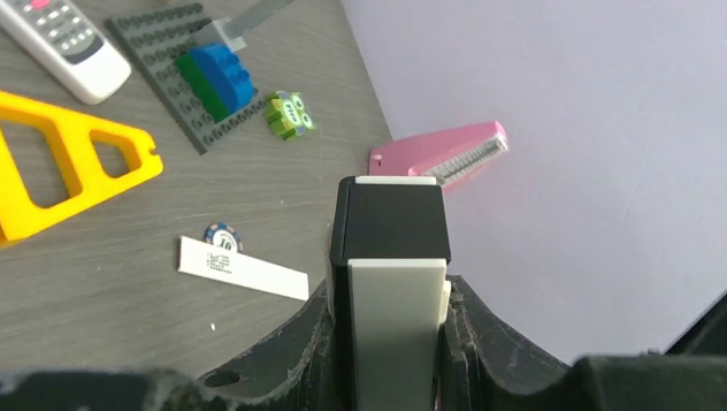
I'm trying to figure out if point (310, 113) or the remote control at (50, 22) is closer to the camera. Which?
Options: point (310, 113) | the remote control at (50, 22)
the remote control at (50, 22)
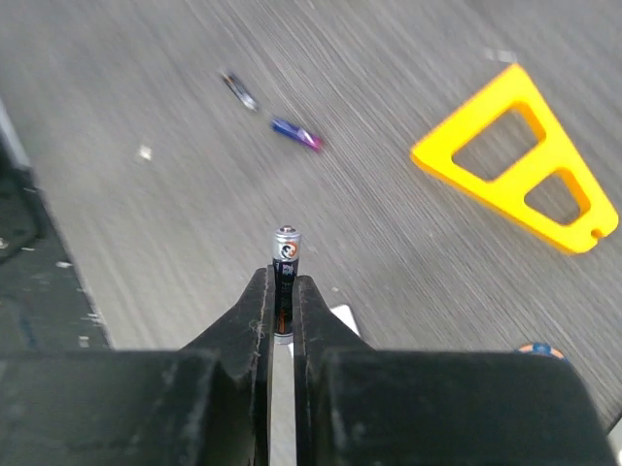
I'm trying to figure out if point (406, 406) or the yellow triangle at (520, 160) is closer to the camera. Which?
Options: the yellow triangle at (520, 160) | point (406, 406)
point (406, 406)
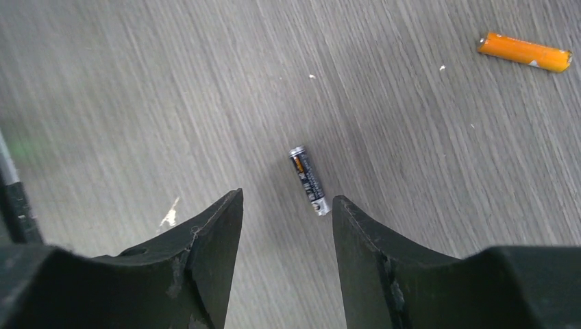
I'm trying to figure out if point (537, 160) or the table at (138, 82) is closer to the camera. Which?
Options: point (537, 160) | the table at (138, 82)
point (537, 160)
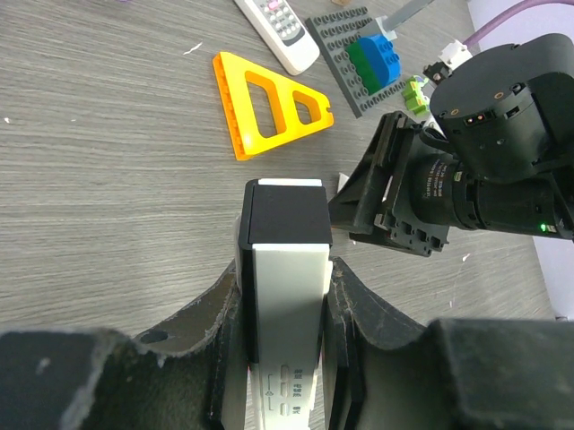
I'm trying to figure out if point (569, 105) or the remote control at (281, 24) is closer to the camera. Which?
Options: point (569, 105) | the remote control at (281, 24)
point (569, 105)
